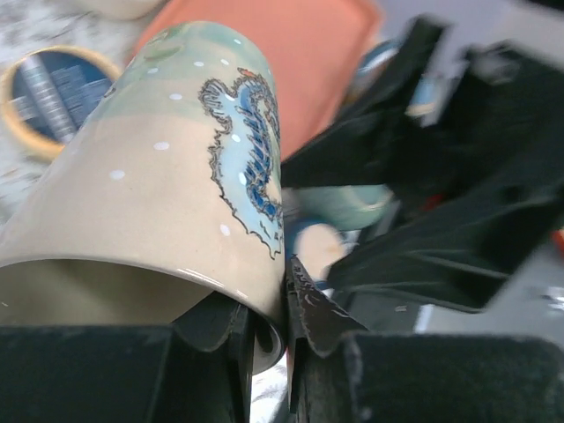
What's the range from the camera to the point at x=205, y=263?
approx. 0.088 m
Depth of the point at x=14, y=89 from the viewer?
approx. 0.319 m
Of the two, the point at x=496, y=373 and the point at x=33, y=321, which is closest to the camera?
the point at x=496, y=373
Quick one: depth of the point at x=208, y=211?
approx. 0.098 m
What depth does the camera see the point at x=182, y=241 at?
approx. 0.088 m
